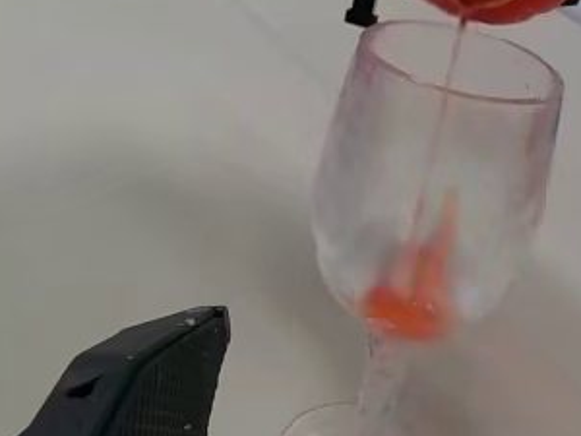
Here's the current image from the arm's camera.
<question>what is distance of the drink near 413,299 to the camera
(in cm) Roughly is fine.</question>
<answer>~23cm</answer>
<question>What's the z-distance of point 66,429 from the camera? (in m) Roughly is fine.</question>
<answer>~0.07m</answer>
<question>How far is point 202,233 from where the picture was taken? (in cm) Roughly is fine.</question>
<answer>~42cm</answer>
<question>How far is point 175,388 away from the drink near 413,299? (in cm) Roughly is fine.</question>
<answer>~15cm</answer>
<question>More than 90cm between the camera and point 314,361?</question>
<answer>no</answer>
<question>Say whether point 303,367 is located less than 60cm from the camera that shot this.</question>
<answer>yes</answer>
